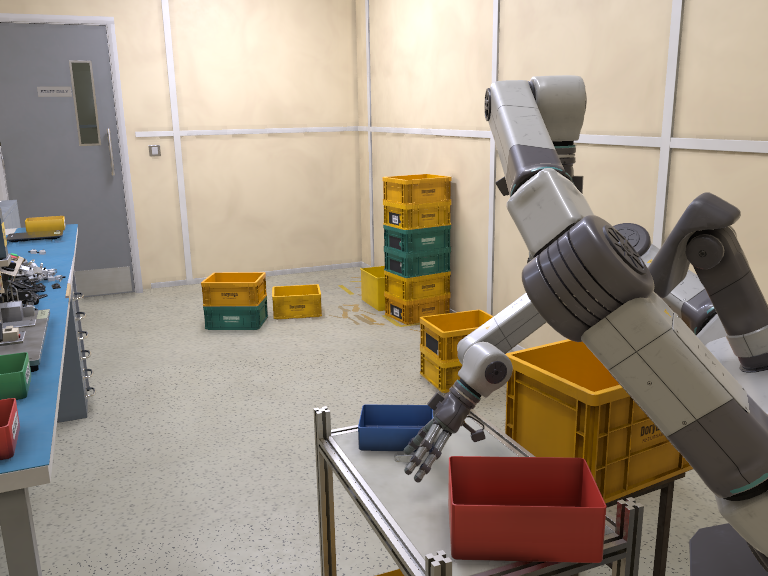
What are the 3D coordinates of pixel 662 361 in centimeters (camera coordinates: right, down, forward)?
(26.8, 7.1, 66.2)

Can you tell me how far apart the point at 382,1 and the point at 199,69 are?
4.940 ft

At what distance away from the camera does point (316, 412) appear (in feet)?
4.96

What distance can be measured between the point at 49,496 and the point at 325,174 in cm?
387.6

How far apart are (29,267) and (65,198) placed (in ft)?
10.44

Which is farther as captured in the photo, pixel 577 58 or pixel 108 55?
pixel 108 55

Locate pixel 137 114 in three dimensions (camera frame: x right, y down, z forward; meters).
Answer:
(-1.883, -1.325, 5.245)

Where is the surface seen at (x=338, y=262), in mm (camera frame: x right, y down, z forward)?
(-407, -228, 6150)

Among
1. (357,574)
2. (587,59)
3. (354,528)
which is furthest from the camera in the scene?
(587,59)

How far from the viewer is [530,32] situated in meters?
3.52

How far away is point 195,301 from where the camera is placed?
516.1 cm

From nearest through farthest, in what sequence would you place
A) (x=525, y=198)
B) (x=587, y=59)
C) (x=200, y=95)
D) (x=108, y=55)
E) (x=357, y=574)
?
(x=525, y=198) → (x=357, y=574) → (x=587, y=59) → (x=108, y=55) → (x=200, y=95)

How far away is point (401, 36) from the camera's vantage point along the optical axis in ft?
16.23

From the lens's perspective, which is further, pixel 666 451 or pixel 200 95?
pixel 200 95

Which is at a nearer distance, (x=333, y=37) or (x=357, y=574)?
(x=357, y=574)

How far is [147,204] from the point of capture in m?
5.42

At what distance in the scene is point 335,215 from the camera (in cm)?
603.9

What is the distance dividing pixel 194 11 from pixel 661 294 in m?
5.13

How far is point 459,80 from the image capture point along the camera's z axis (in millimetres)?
4249

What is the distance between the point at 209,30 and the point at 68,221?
181.1 centimetres

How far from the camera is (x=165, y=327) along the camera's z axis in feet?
14.90

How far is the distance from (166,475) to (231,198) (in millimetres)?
3350

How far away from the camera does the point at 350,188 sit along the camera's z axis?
237.66 inches
